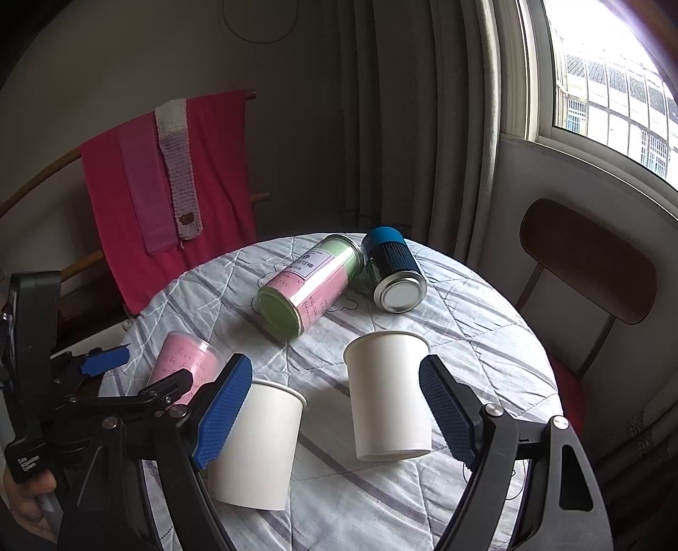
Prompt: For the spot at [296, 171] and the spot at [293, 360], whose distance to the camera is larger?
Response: spot at [296, 171]

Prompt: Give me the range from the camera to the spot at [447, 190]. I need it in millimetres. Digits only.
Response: 719

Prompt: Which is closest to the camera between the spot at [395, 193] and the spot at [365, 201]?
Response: spot at [395, 193]

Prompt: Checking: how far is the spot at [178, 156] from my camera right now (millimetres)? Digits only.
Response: 758

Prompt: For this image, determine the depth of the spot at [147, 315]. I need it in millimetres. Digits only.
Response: 316

